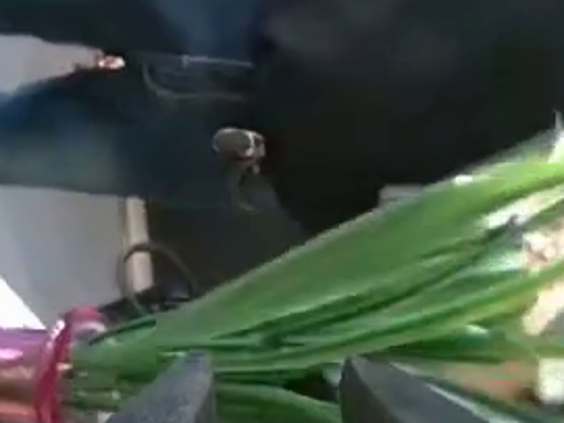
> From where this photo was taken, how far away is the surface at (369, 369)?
95 millimeters
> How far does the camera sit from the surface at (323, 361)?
142 millimeters
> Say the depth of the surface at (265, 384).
141 millimeters
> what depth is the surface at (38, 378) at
160 millimeters
